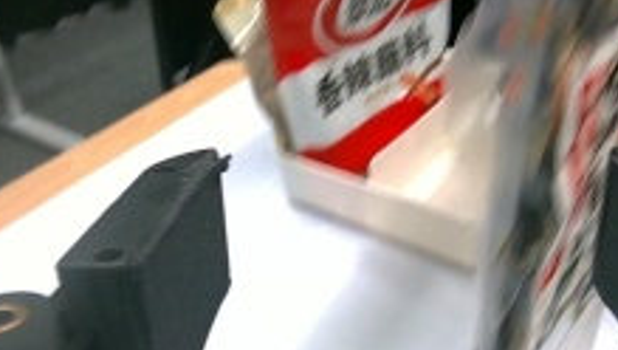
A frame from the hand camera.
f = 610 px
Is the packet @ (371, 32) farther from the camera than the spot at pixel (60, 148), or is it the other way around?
the spot at pixel (60, 148)

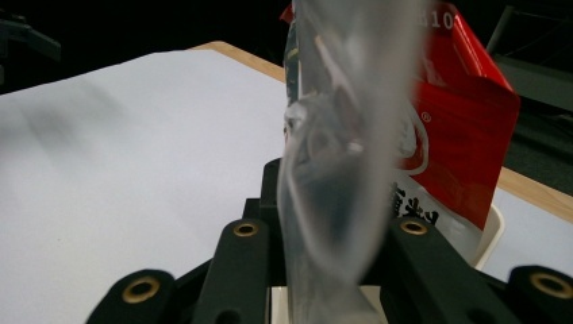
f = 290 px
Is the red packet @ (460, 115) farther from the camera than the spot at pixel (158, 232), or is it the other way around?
the spot at pixel (158, 232)

